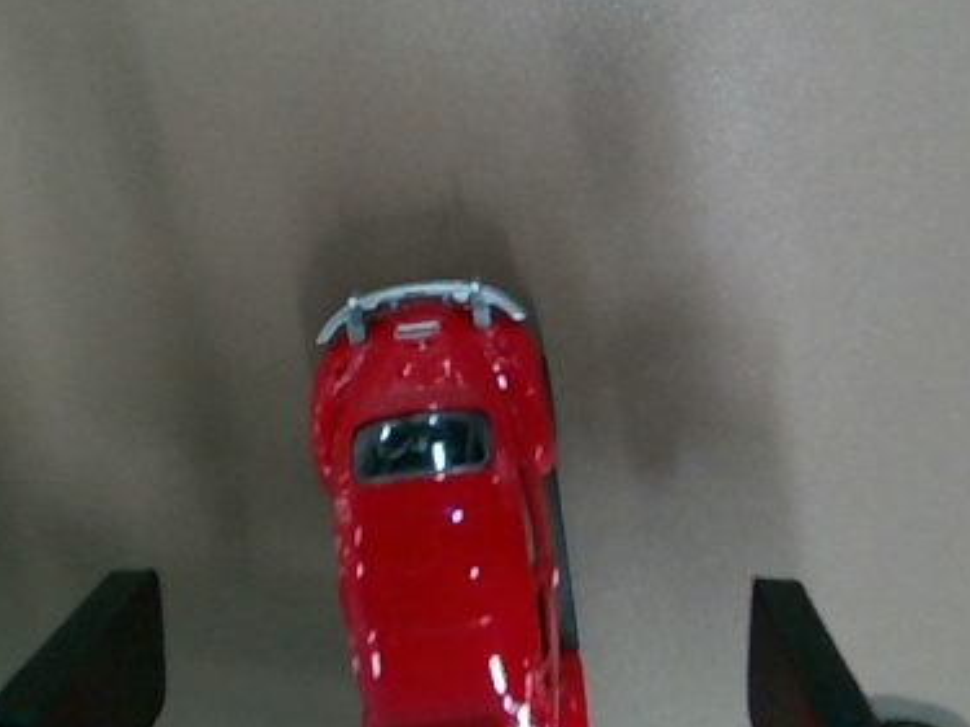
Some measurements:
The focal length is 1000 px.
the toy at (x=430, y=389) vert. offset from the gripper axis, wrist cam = 33 mm up.
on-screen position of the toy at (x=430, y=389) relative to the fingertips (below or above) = Above.
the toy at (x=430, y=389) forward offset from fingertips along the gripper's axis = 11 mm.
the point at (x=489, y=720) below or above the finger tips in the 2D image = Below.
